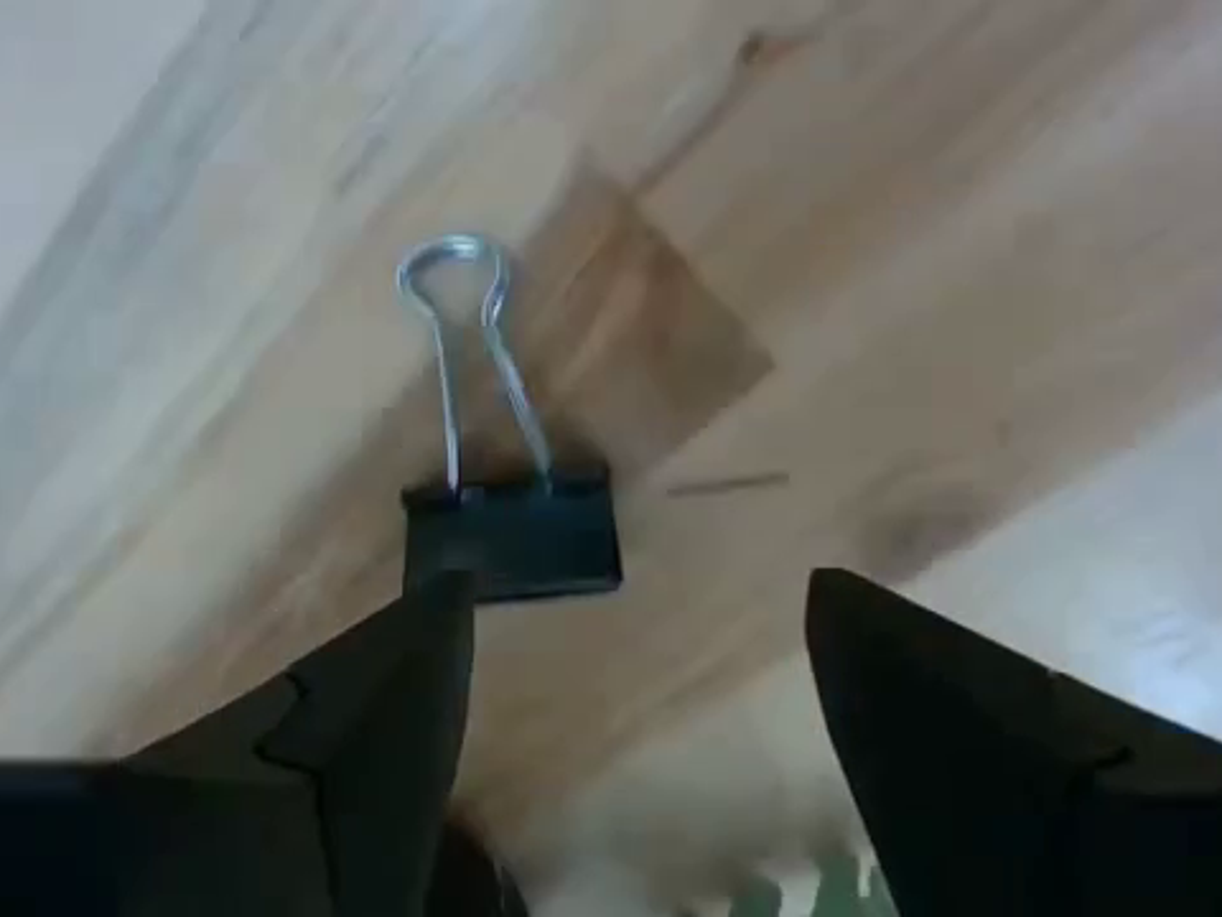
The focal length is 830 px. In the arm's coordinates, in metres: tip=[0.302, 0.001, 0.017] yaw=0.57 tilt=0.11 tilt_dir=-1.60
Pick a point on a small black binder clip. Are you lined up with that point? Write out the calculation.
Small black binder clip: at (523, 531)
Going straight down, the gripper lands at: (645, 517)
Error right in the picture ~ -0.020 m
Error up in the picture ~ 0.001 m
Picture right, in the arm's axes = (cos(yaw), sin(yaw)) = (cos(0.57), sin(0.57)) = (0.842, 0.540)
Picture up, in the arm's axes = (-sin(yaw), cos(yaw)) = (-0.540, 0.842)
Move = error right * picture right + error up * picture up = -0.020 * (0.842, 0.540) + 0.001 * (-0.540, 0.842) = (-0.017, -0.010) m
Target = tip + move = (0.302, 0.001) + (-0.017, -0.010) = (0.285, -0.009) m
Distance to move = sqrt((-0.017)**2 + (-0.010)**2) = 0.01972 m
Lined up (within 0.02 m)? 0.01972 < 0.02, so yes
